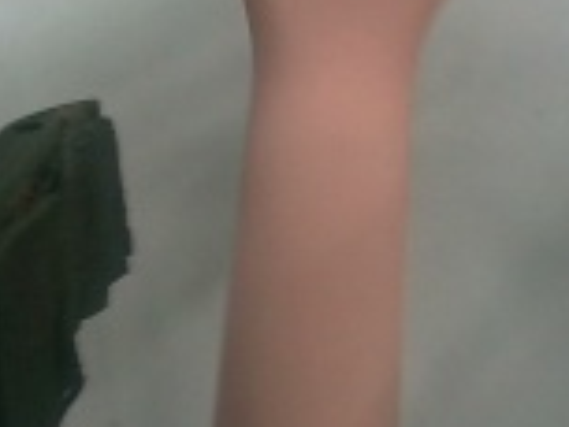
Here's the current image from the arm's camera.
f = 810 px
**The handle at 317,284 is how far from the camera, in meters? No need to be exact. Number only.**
0.10

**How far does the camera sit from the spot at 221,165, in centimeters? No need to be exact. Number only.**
21

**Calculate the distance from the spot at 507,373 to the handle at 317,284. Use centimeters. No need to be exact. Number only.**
9

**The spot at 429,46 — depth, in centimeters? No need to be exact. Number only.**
24

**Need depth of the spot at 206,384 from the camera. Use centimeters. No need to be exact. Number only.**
17

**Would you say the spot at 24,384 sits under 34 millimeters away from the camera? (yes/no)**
No

